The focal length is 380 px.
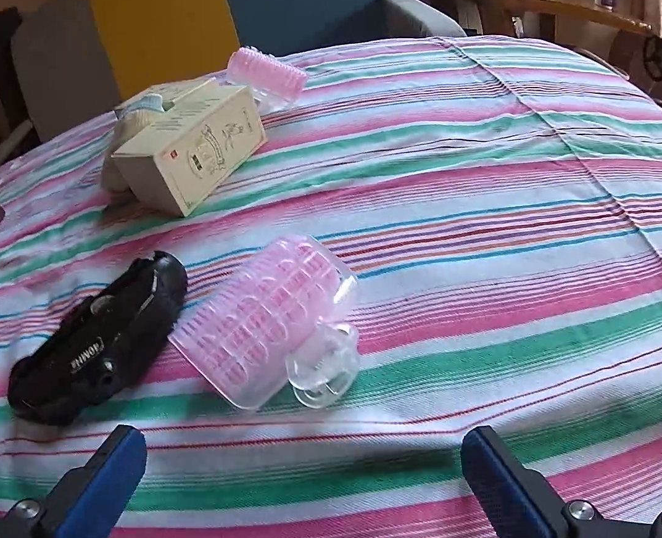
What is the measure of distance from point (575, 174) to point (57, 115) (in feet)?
4.209

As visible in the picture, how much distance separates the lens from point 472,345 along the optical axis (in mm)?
135

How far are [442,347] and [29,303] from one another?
0.258 metres

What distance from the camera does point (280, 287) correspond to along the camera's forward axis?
129 millimetres

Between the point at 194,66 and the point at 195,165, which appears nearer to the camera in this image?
the point at 195,165

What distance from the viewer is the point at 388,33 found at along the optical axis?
0.809 m

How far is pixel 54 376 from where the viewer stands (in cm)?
12.4

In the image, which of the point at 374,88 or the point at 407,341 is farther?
the point at 374,88

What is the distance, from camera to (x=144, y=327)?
0.463ft

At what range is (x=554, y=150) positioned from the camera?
8.47 inches

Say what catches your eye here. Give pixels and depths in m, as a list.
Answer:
- striped worktop (519, 229): 0.173 m
- pink hair roller (264, 318): 0.123 m
- black holder (100, 343): 0.131 m

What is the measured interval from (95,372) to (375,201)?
0.526 feet

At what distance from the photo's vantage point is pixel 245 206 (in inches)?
8.62

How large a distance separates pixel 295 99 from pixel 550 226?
8.61 inches

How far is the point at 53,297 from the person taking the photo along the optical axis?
19.9cm

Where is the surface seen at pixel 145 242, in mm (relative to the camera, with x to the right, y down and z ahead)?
(-114, -19, 215)

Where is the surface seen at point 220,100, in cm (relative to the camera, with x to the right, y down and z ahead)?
(-7.0, -11.4, 22.7)

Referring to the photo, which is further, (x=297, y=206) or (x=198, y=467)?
(x=297, y=206)
